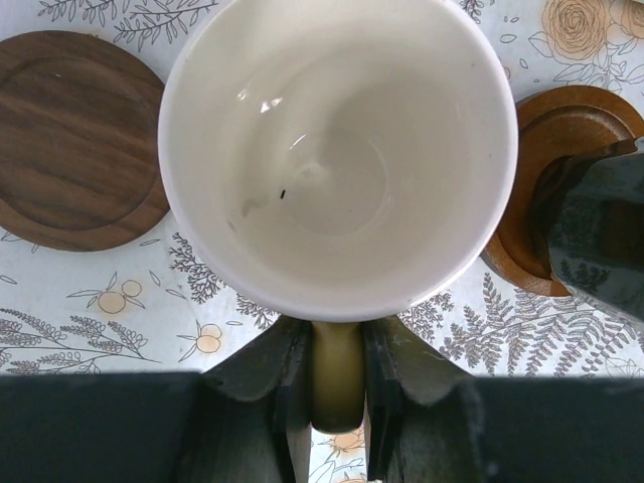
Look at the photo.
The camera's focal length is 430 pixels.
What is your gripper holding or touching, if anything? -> My gripper's fingers are around the yellowish handle of a cup with a whitish inside.
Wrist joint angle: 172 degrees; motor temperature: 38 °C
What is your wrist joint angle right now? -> 172 degrees
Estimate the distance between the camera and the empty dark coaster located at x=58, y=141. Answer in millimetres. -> ~186 mm
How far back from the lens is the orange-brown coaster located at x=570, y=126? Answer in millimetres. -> ~211 mm
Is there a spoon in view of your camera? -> No, I don't see a spoon.
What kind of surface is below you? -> A white cloth with a floral and leaf print
